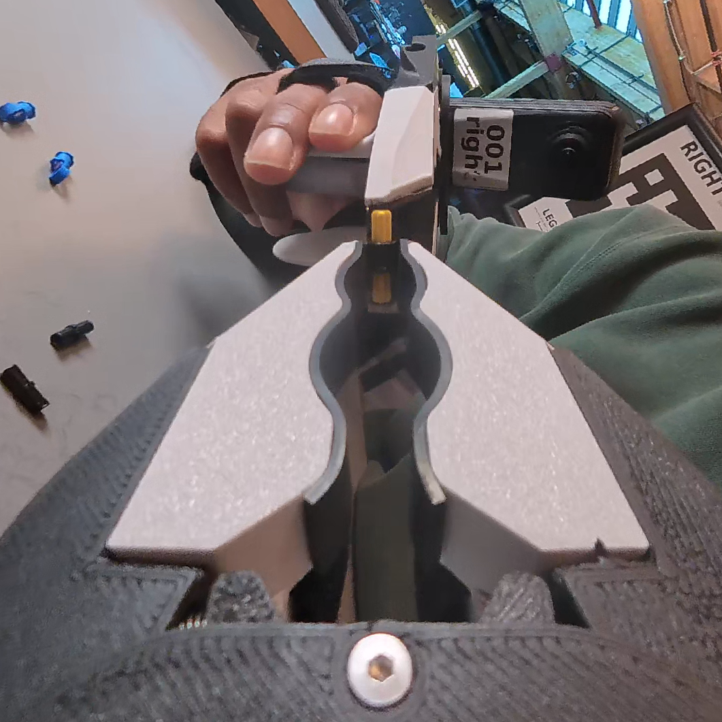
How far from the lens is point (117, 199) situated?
0.26m

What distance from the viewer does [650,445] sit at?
78 mm

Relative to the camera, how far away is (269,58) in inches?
24.47

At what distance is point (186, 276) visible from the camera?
0.28 meters

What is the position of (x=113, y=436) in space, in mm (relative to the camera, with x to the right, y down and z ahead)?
(-35, 10, 82)

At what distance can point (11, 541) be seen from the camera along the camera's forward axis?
70 millimetres

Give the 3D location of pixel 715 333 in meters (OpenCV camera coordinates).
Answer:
(0.202, -0.018, 0.303)

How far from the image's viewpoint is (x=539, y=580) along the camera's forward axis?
6.3 centimetres

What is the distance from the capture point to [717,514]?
2.73 inches

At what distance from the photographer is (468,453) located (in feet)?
0.26

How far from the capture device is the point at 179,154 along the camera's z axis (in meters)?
0.33

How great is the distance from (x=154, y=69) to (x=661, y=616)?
16.08 inches

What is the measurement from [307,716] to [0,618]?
0.115 ft

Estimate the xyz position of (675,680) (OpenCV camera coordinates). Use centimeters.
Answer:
(2.9, 2.8, 5.3)
